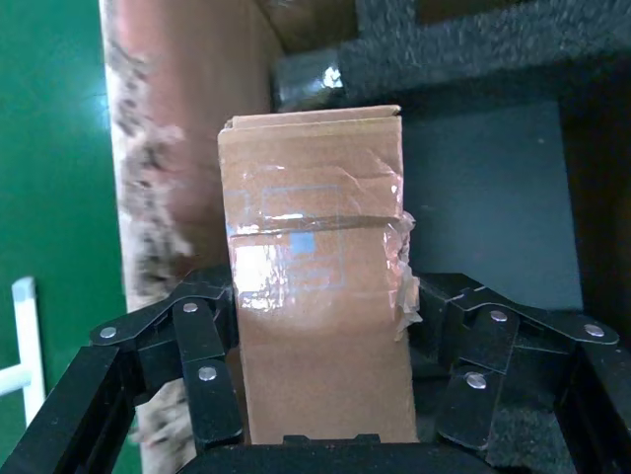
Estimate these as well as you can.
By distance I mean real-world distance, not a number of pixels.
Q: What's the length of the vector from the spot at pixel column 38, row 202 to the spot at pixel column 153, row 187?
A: Roughly 0.307m.
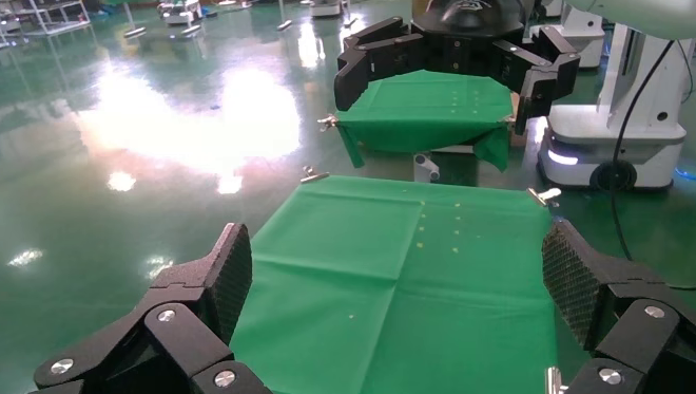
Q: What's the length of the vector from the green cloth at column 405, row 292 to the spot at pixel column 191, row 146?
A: Roughly 2.295m.
